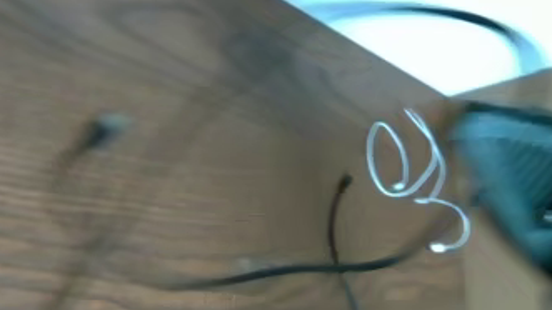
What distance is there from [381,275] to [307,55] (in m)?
0.30

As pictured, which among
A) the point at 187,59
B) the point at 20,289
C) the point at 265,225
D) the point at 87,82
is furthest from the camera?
the point at 265,225

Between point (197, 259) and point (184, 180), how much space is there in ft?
0.23

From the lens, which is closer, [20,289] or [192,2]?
[20,289]

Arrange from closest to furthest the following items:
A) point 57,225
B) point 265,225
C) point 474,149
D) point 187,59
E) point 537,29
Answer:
point 474,149, point 57,225, point 187,59, point 265,225, point 537,29

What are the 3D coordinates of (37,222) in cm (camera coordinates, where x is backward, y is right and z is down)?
(-36.9, -16.5, 4.7)

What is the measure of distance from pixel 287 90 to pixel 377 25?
193 mm

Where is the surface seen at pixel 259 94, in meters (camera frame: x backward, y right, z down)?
(-0.580, -0.018, -0.064)

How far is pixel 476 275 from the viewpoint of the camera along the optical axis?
35.49 inches

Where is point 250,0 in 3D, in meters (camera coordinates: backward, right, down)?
(-0.599, -0.028, -0.168)

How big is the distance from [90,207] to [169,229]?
0.08 meters

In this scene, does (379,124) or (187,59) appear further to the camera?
(379,124)

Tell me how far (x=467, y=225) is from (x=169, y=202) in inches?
24.99

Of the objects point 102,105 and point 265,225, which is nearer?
point 102,105

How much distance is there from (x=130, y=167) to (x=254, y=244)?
15.6 centimetres

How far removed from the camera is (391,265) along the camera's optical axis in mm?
733

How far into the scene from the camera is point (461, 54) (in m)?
0.83

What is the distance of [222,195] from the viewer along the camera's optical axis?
0.51 metres

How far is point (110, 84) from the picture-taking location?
1.438ft

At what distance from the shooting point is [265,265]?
0.54 metres

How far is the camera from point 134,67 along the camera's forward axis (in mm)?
460

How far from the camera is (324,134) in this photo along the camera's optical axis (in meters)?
0.66

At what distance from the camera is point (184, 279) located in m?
0.46
